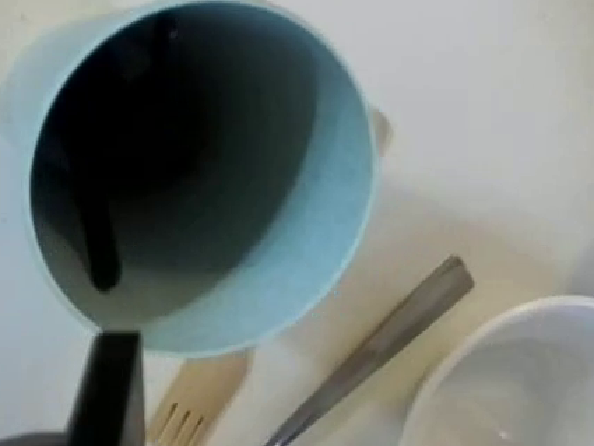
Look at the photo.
depth from camera for the metal fork at <361, 354>
Roughly is fine.
~419 millimeters

How far back from the lens is the wooden fork at <199, 404>? Roughly is fine.
~394 millimeters

What distance is there between point <399, 137> and the white bowl at <534, 442>? Roughly is fine.
~162 millimeters

Quick one: depth of point <399, 137>? Roughly is fine.
~403 millimeters

